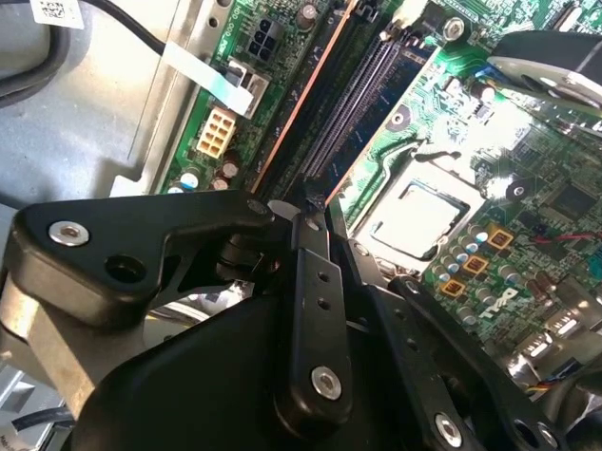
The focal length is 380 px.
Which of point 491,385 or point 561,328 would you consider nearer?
point 491,385

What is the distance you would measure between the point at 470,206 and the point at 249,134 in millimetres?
112

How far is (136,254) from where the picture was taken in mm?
73

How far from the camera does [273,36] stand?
0.446 feet

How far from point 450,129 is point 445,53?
0.03m

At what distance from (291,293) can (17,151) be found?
0.18 metres

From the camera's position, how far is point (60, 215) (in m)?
0.07

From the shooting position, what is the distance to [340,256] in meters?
0.13

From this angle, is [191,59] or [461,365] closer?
[461,365]

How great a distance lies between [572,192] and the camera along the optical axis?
0.19 metres

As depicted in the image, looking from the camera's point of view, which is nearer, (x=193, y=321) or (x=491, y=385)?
(x=491, y=385)

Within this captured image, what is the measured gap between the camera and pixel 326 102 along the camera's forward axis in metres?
0.15

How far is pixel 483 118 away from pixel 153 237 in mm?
152

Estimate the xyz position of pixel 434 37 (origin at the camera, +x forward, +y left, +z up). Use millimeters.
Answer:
(149, -53, 75)

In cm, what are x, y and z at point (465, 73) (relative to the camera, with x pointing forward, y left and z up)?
(15.7, -6.9, 6.4)

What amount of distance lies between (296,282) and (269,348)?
0.70 inches

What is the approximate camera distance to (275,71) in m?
0.15

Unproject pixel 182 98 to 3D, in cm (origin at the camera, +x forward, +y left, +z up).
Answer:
(16.9, 5.4, 5.8)

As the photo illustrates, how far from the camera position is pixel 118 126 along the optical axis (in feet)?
0.59

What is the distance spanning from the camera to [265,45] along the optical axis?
13.9 cm

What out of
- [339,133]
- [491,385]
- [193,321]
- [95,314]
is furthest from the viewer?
[193,321]

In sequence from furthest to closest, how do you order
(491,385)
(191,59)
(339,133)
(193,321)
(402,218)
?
(193,321) → (402,218) → (339,133) → (191,59) → (491,385)

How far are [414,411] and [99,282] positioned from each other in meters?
0.06
